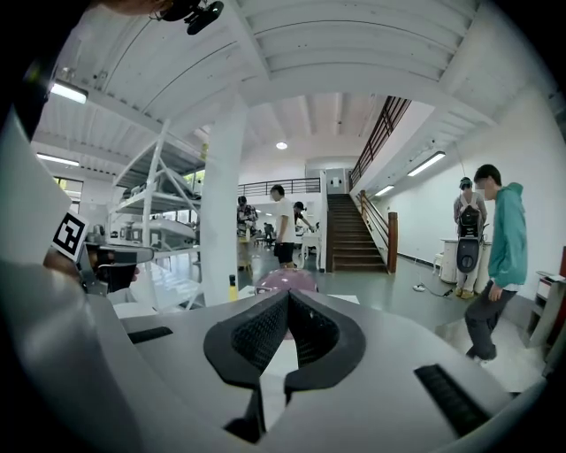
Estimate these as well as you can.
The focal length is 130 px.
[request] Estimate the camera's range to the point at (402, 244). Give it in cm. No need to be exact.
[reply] ~350 cm
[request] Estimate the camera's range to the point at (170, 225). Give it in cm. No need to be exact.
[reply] ~82 cm
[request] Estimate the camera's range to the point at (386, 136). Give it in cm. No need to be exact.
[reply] ~235 cm
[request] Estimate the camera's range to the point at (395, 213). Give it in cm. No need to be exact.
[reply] ~232 cm
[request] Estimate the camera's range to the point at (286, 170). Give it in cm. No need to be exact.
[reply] ~697 cm
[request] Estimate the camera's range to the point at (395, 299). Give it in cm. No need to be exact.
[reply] ~136 cm
